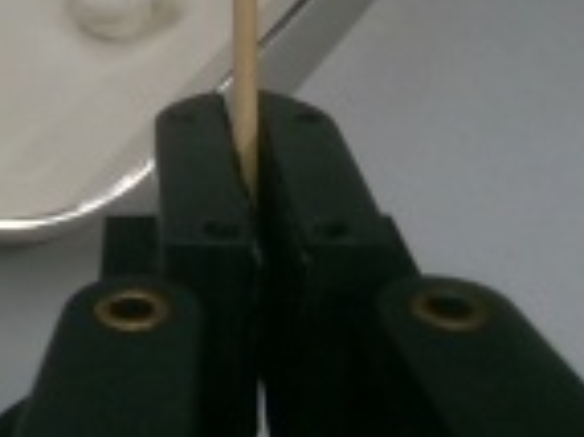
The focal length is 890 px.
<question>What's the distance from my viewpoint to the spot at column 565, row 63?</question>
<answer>Approximately 0.200 metres.</answer>
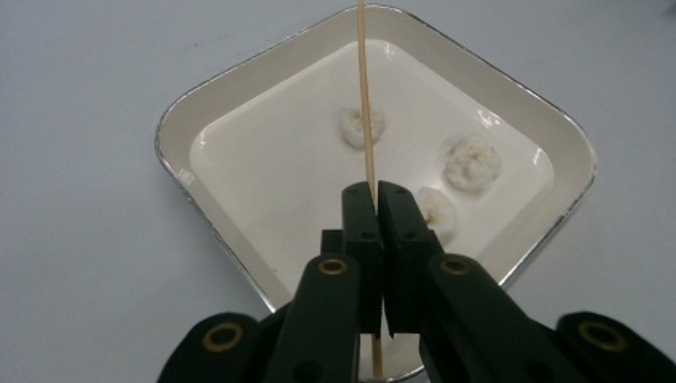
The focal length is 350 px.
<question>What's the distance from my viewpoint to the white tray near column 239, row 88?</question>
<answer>Approximately 0.174 metres.</answer>
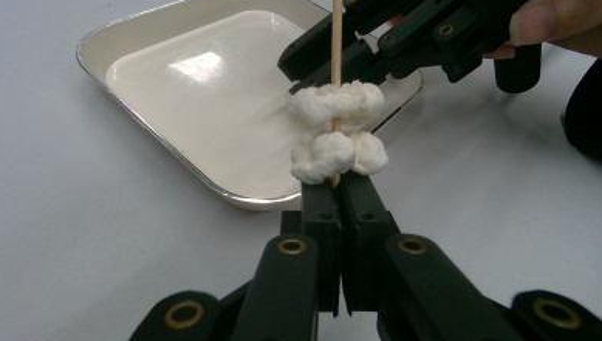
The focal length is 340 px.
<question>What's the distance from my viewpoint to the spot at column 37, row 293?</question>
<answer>Approximately 0.114 metres.</answer>
